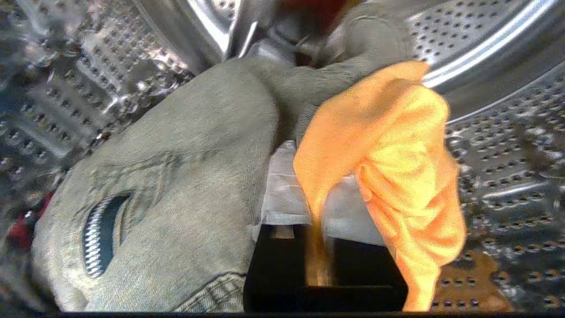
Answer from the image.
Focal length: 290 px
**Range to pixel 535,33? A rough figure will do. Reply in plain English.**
The z-distance from the camera to pixel 535,33 is 0.32 m.

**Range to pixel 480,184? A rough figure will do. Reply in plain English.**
The z-distance from the camera to pixel 480,184 is 0.30 m.

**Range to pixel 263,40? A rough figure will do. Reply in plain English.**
The z-distance from the camera to pixel 263,40 is 0.46 m.

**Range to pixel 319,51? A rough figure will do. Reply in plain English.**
The z-distance from the camera to pixel 319,51 is 0.44 m.

